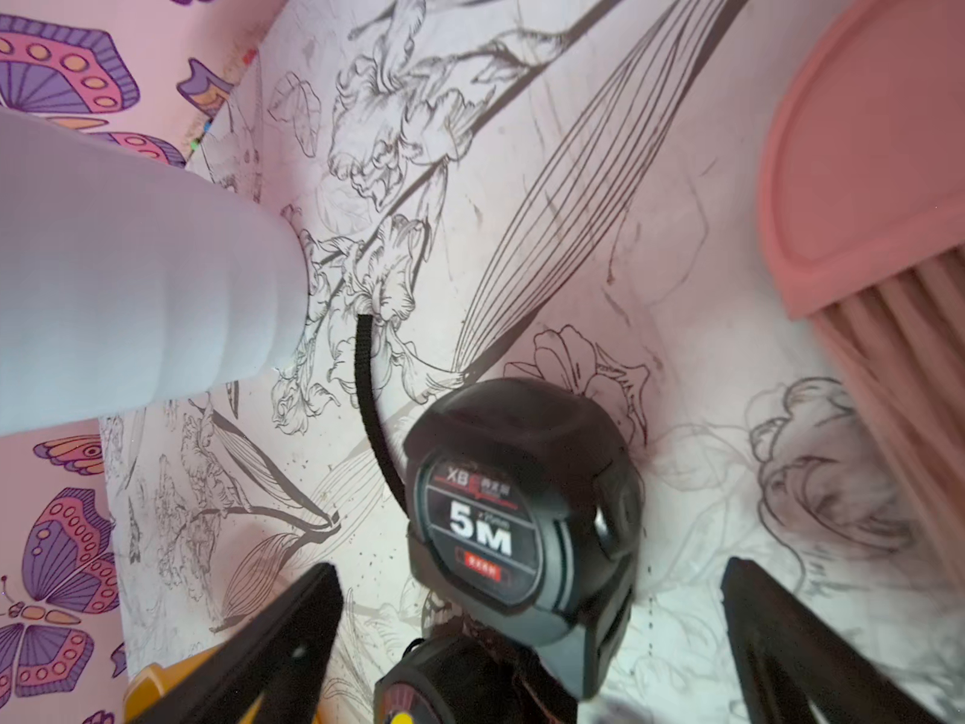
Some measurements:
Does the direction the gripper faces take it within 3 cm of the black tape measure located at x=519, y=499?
yes
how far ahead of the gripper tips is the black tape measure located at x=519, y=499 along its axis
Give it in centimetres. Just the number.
1
